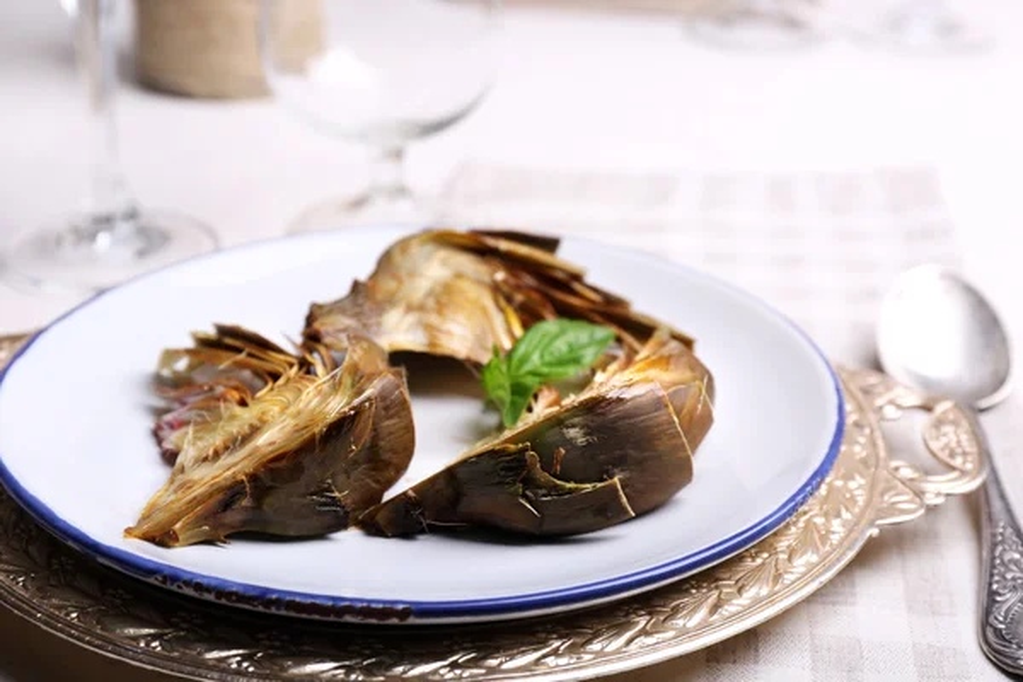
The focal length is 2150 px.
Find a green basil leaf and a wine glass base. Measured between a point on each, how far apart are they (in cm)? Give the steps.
Green basil leaf: at (541, 362), depth: about 59.4 cm
Wine glass base: at (364, 213), depth: about 82.7 cm
Difference across the image: about 8.5 cm
Depth difference = 82.7 - 59.4 = 23.3 cm
Straight-line distance = sqrt(difference across the image^2 + depth difference^2) = sqrt(8.5^2 + 23.3^2) = 24.8 cm
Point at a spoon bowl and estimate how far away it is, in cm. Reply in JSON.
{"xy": [943, 338], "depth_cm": 69.1}
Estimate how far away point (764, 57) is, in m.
1.07
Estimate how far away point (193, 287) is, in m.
0.65
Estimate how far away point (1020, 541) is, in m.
0.58
